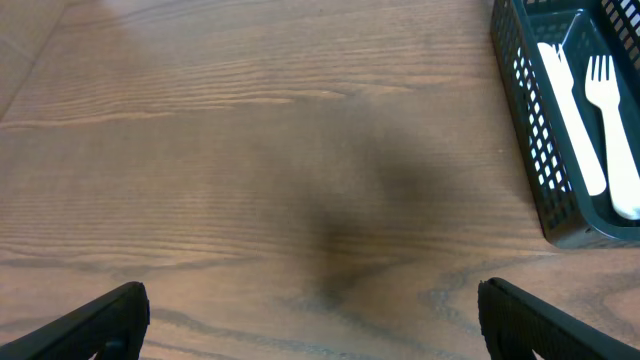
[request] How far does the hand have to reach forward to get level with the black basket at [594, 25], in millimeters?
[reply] 305 millimeters.
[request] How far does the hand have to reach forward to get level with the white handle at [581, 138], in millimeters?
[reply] 202 millimeters.
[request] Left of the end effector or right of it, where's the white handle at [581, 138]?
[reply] Right.
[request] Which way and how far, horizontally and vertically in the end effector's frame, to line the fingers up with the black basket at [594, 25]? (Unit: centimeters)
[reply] 28.5 centimeters to the right and 7.0 centimeters up.
